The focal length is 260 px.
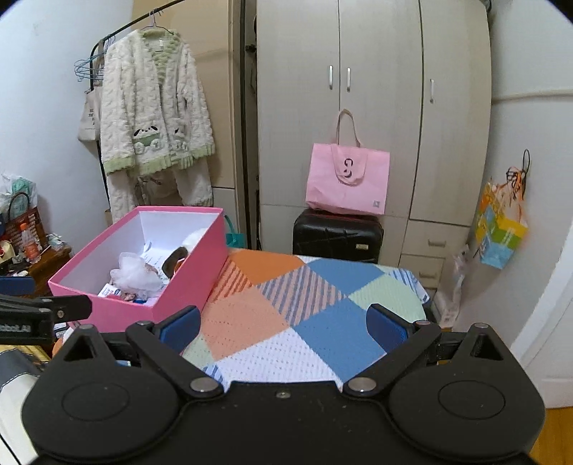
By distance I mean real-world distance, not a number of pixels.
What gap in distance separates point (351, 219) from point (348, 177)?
0.163 m

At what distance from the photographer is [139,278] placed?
0.364 metres

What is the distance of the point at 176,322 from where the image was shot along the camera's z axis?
0.331 feet

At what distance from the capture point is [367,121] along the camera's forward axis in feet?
3.160

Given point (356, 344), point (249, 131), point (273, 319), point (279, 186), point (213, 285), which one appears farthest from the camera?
point (249, 131)

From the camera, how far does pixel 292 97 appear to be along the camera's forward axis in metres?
0.982

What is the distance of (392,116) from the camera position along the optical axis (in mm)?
927

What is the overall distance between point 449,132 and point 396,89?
0.288m

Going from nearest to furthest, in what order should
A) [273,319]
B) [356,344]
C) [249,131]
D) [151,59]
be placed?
[356,344], [273,319], [151,59], [249,131]

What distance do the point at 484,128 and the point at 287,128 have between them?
0.880m

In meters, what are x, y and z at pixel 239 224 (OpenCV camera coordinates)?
(-0.237, -0.140, 1.457)

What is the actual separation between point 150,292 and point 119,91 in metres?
0.833

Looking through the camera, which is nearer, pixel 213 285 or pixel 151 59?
pixel 213 285

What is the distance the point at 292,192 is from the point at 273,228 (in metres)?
0.207

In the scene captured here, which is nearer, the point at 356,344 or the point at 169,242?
the point at 356,344

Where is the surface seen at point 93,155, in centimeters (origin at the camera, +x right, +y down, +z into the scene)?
(-110.7, -55.6, 121.6)

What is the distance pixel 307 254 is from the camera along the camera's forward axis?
1069 millimetres

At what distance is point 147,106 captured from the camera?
0.844 meters

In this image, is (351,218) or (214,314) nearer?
(214,314)

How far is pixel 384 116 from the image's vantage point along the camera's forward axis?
0.937m

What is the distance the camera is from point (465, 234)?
1080 mm

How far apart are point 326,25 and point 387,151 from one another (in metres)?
0.601

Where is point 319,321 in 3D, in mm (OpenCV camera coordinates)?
(57, 109, 396)
